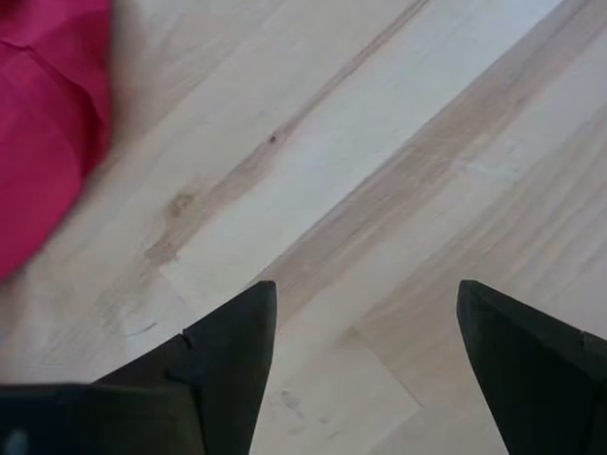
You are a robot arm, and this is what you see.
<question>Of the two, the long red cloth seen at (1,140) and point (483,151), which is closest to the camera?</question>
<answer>Closer: point (483,151)</answer>
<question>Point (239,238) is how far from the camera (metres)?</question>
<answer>Close to 0.204m.</answer>
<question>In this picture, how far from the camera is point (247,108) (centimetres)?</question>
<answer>Somewhere near 20.7cm.</answer>
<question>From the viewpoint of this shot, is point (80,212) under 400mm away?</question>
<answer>Yes.</answer>
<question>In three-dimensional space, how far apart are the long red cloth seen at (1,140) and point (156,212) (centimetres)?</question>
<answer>About 9.1cm.</answer>
